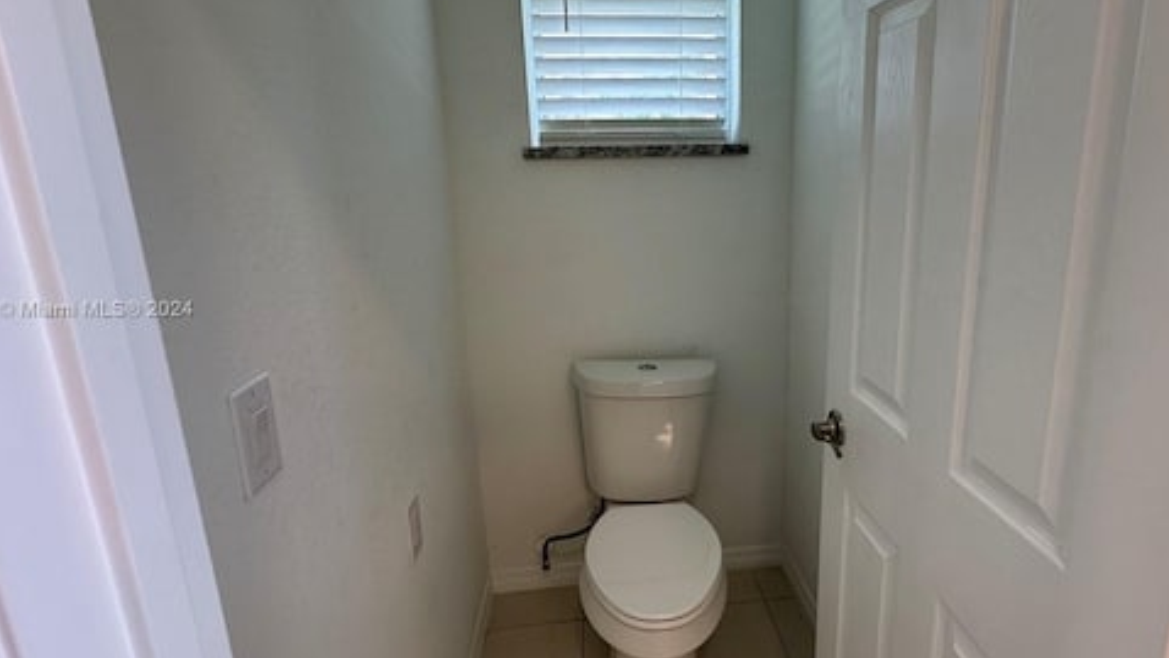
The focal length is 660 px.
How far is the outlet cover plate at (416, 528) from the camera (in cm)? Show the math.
Endpoints: (414, 496), (418, 557)
Physical span ~ 12.4 cm
Span in the image = sqrt((418 - 414)**2 + (557 - 496)**2) = 61 px
Distance from the camera = focal length * physical span / span in the image = 660 * 12.4 / 61 = 134.2 cm
